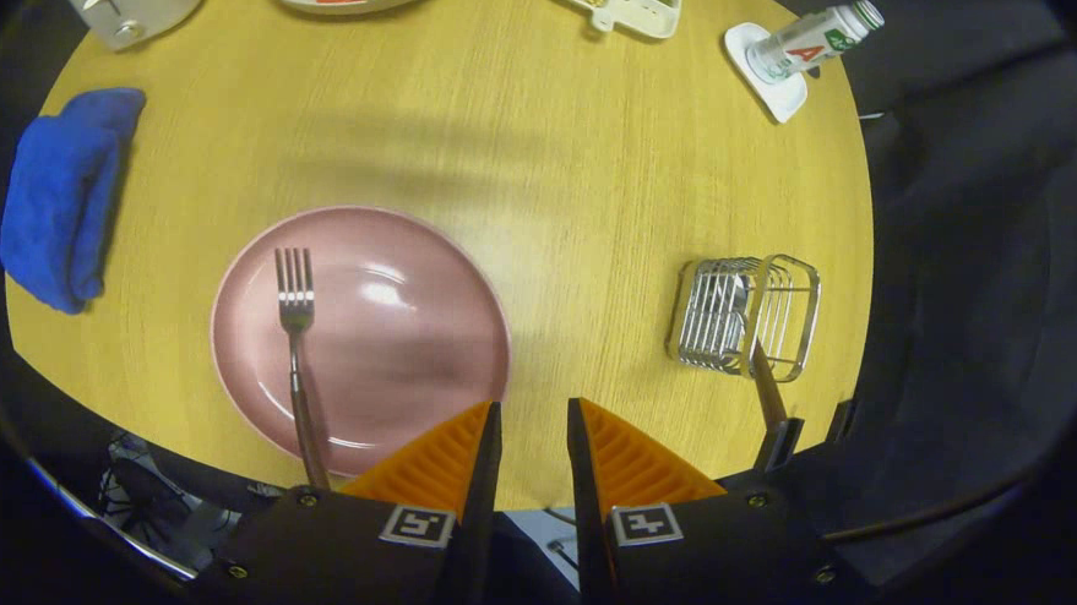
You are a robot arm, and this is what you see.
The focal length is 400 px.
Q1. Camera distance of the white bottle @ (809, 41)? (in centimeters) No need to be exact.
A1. About 32 centimeters

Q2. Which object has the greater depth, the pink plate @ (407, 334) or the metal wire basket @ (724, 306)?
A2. The metal wire basket

